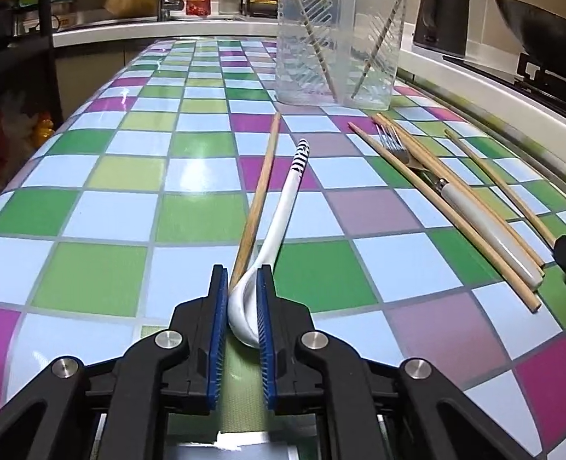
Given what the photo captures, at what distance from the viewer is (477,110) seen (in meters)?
0.41

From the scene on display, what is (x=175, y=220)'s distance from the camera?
17.3 centimetres

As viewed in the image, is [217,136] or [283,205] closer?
[283,205]

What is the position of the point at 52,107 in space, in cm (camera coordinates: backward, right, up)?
(-75.9, -66.2, 34.3)

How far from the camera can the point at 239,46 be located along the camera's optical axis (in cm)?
64.9

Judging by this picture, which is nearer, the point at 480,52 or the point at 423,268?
the point at 423,268

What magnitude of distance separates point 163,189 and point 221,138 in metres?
0.09

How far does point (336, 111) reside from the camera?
0.35 metres

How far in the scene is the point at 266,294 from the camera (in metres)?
0.11

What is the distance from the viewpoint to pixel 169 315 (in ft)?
0.41

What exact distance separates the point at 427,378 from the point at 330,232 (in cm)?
11.8

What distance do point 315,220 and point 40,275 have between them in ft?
0.48

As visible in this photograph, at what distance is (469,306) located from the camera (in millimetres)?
144

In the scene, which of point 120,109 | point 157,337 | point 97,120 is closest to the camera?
point 157,337

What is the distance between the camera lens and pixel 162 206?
0.18 m

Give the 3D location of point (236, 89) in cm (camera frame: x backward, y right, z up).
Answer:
(-38.6, -5.6, 17.2)

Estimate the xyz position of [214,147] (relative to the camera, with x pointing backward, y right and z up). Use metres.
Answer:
(-0.250, -0.053, 0.064)

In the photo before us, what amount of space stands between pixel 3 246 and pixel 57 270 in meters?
0.04

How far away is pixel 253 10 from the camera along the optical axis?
1.09 meters

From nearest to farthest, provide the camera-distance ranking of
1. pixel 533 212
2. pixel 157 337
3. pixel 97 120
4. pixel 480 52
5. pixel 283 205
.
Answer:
pixel 157 337
pixel 283 205
pixel 533 212
pixel 97 120
pixel 480 52

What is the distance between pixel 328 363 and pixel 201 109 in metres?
0.30

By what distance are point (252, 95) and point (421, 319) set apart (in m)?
0.32

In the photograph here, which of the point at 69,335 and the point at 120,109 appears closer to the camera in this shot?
the point at 69,335
